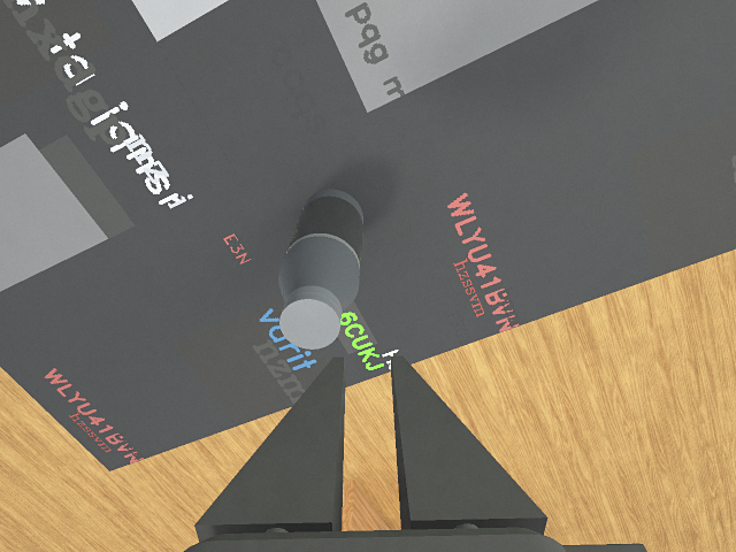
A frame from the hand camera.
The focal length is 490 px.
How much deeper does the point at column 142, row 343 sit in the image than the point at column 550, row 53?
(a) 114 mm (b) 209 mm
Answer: a
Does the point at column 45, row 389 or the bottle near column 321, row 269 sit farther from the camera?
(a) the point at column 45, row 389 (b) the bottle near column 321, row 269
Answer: a
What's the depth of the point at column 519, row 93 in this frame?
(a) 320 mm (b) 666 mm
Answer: a
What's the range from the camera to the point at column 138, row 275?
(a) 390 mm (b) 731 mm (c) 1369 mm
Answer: a
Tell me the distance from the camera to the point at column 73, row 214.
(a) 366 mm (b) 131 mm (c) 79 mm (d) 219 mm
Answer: a
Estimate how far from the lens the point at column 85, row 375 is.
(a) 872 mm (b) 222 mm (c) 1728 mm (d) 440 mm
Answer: d
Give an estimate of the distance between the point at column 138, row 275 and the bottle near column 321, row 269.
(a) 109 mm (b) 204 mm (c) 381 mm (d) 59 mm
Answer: b
